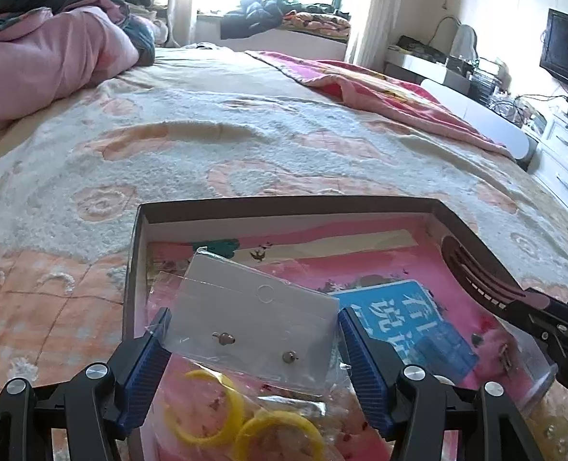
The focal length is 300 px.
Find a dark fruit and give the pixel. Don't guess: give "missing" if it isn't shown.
missing
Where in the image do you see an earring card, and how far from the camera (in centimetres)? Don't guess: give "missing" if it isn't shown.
(255, 315), 10.5 cm
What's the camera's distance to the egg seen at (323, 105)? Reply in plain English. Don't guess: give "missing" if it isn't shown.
missing
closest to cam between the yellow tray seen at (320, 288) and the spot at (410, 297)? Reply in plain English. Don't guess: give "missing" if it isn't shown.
missing
